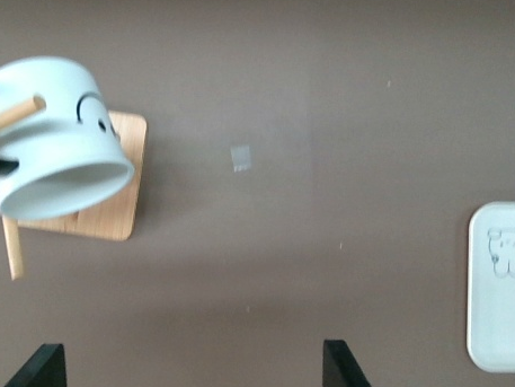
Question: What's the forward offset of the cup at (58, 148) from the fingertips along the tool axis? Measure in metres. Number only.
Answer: 0.118

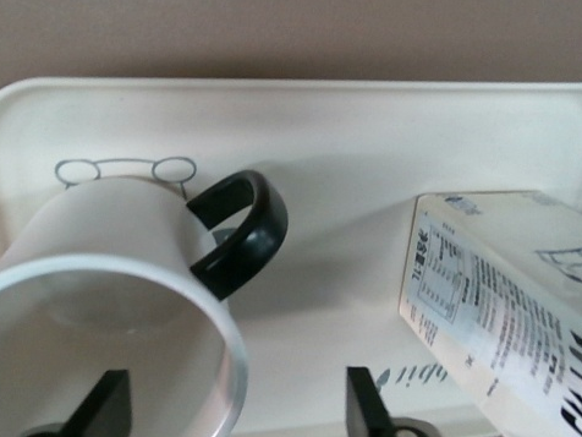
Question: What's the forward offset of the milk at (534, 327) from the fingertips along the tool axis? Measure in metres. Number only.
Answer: 0.009

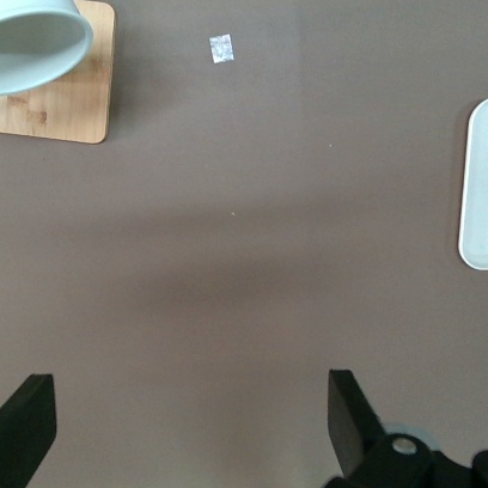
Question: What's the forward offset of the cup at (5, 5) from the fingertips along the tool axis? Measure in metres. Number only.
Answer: 0.107

